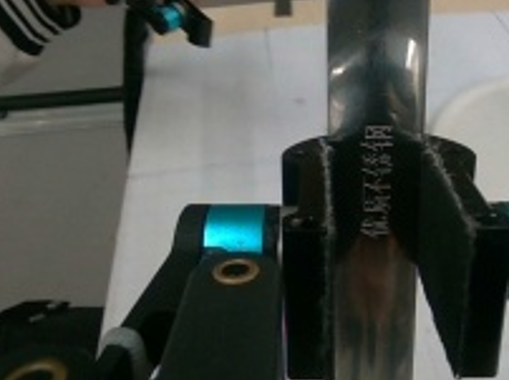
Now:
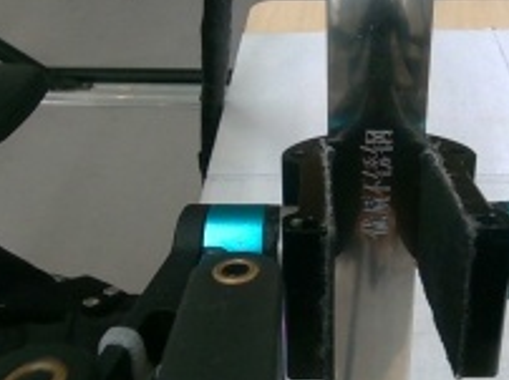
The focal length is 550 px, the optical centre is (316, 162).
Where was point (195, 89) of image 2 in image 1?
[116, 107]
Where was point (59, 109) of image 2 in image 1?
out of view
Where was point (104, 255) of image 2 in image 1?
[40, 282]
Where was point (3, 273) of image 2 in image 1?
out of view
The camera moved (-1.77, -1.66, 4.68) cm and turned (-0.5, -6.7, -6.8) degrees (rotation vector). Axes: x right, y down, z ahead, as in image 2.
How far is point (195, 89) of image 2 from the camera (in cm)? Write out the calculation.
Same point in image 1: (116, 107)
Lens distortion: small
With the camera's turn undone = (116, 107) rotated by (0.5, 6.7, 6.8) degrees = (194, 85)
Parallax in y = 85 - 89 = -4 px, too small to triangulate
Estimated depth: about 152.7 cm
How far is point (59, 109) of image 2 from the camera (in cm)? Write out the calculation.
Same point in image 1: out of view, so can't triangulate
Estimated depth: about 148.4 cm
